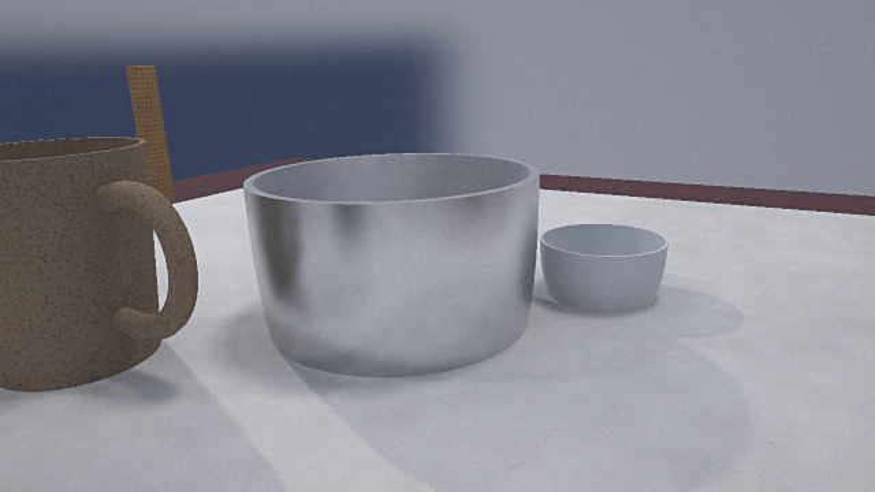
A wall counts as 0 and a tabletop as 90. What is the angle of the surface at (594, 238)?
4°
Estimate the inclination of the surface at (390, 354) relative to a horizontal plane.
83°
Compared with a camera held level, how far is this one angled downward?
16°
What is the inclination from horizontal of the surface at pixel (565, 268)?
85°
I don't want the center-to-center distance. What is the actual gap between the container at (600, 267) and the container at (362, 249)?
1.0 cm
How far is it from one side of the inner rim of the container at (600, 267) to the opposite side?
5.8 cm
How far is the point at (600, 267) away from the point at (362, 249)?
11.7 cm
